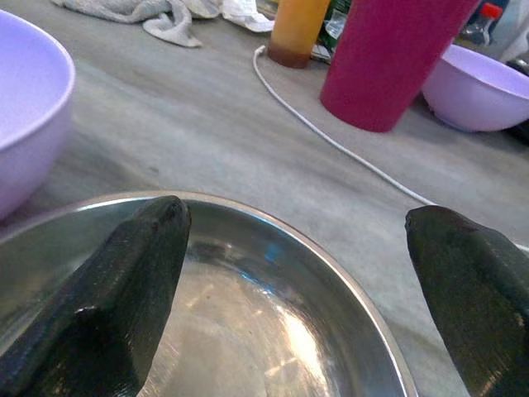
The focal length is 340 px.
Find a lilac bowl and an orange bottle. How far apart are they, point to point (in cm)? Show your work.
Lilac bowl: at (473, 91), depth ≈ 34.1 cm
Orange bottle: at (300, 16), depth ≈ 35.4 cm
Difference in the image plane ≈ 19.4 cm
Depth difference = 35.4 - 34.1 = 1.3 cm
Total distance = sqrt(difference in the image plane^2 + depth difference^2) = sqrt(19.4^2 + 1.3^2) = 19.4 cm
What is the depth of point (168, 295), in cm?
8.1
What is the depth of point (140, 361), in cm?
6.7
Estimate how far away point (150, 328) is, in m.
0.070
